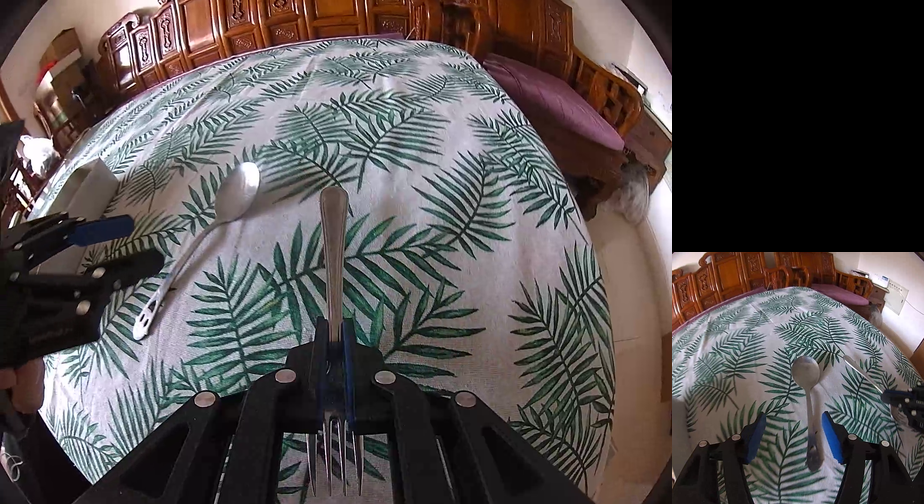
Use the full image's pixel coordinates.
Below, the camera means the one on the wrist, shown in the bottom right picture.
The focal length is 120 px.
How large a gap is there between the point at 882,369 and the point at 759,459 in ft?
0.879

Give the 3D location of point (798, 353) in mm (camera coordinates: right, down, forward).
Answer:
(2, -45, 214)

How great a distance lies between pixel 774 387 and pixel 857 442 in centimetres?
13.5

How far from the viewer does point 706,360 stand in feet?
0.671

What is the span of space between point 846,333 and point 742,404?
10.58 inches

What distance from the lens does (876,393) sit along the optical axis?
0.172 meters

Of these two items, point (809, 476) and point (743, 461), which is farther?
point (809, 476)

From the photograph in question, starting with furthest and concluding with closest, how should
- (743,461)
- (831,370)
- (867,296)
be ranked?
(867,296), (831,370), (743,461)

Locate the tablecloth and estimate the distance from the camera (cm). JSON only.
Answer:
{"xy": [736, 353], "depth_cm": 21.4}

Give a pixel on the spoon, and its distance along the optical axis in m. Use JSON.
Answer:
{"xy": [807, 376], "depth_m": 0.177}

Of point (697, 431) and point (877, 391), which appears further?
point (877, 391)

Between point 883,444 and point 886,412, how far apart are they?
126 millimetres

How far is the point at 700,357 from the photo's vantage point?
209 millimetres

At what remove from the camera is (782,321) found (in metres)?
0.279

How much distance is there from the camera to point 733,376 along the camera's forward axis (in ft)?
0.602

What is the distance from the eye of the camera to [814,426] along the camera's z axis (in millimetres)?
144

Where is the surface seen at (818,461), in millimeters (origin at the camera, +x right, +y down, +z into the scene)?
(26, 101, 118)

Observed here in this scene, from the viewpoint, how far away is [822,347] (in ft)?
0.739

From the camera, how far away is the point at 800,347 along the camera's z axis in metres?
0.223
